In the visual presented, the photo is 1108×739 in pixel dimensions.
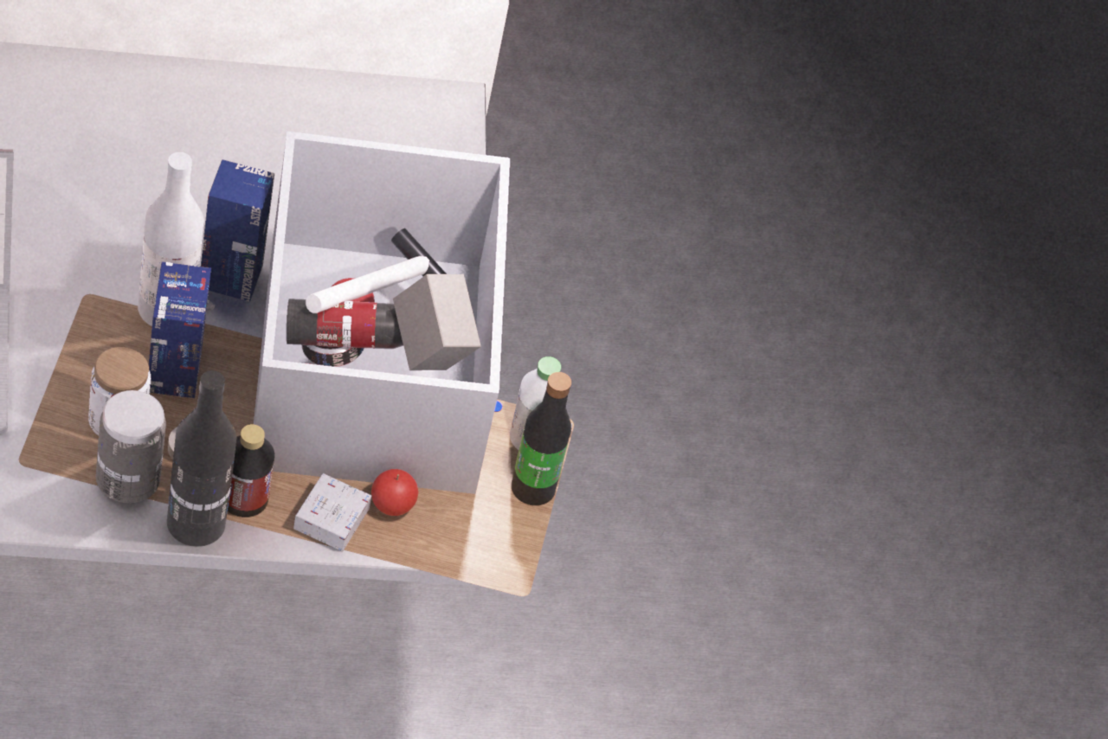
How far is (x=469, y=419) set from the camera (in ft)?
13.949

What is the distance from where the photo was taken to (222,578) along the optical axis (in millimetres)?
5086

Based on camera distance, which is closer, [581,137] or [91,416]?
[91,416]

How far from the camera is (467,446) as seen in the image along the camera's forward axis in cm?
429.6

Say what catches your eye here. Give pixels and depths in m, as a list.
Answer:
- bottle (170,232): 4.318 m

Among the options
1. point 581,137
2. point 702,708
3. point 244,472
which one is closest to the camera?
point 244,472

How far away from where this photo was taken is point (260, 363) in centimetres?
434.5

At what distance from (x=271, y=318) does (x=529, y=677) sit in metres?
1.041

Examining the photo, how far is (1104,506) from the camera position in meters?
5.433

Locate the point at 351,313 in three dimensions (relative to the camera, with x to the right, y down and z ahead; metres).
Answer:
(-0.263, -0.072, 4.305)

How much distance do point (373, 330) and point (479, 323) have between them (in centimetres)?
23.1

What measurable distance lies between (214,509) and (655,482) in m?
1.268

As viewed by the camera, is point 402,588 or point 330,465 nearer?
point 330,465

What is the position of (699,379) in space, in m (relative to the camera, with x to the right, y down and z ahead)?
(0.240, 0.016, 5.470)

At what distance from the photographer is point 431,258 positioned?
4499 millimetres

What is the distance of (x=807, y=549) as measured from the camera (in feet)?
17.352

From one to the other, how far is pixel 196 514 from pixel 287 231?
529 millimetres

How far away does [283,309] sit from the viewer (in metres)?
4.517
